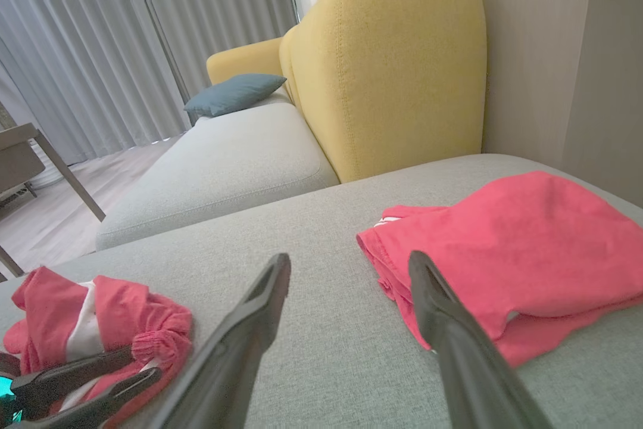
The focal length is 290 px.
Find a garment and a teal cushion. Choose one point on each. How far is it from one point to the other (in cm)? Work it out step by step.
Garment: pixel (547, 261), depth ~ 21.0 cm
Teal cushion: pixel (247, 88), depth ~ 157.4 cm
Difference in the image plane ~ 106.8 cm
Depth difference = 157.4 - 21.0 = 136.4 cm
Total distance = sqrt(difference in the image plane**2 + depth difference**2) = sqrt(106.8**2 + 136.4**2) = 173.2 cm
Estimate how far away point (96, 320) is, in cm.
22.0
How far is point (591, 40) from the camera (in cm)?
38.3
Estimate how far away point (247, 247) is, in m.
0.348
